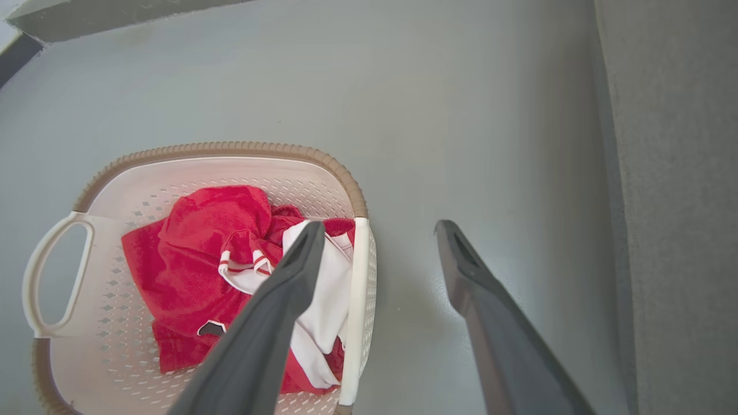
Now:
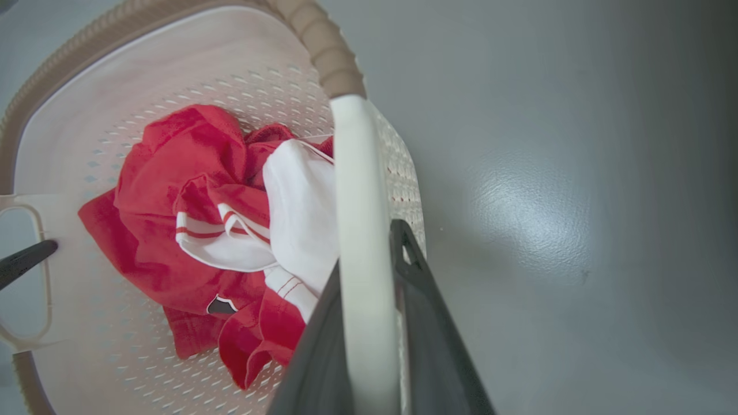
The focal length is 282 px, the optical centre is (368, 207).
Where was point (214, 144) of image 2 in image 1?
[252, 211]
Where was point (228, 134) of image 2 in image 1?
[262, 206]
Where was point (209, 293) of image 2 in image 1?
[201, 319]
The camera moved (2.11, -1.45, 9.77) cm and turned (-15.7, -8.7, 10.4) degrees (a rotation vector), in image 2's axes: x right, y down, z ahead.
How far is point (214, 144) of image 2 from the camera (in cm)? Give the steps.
Same point in image 1: (252, 211)
Lens distortion: small
Without the rotation = (252, 211) rotated by (15.7, 8.7, -10.4) degrees = (293, 151)
Parallax in x = 293 - 214 = 79 px
Pixels from centre = 293 - 368 = -75 px
Depth = (focal length × move right - pixels from centre × move ahead) / parallax = (282 × 2.11 - (-75) × 9.77) / 79 = (595.02 - (-732.75)) / 79 = 1327.77 / 79 = 16.8 cm
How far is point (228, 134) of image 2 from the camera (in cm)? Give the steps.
Same point in image 1: (262, 206)
Lens distortion: small
Without the rotation = (262, 206) rotated by (15.7, 8.7, -10.4) degrees = (301, 144)
Parallax in x = 301 - 228 = 73 px
Pixels from centre = 301 - 368 = -67 px
Depth = (focal length × move right - pixels from centre × move ahead) / parallax = (282 × 2.11 - (-67) × 9.77) / 73 = (595.02 - (-654.59)) / 73 = 1249.61 / 73 = 17.1 cm
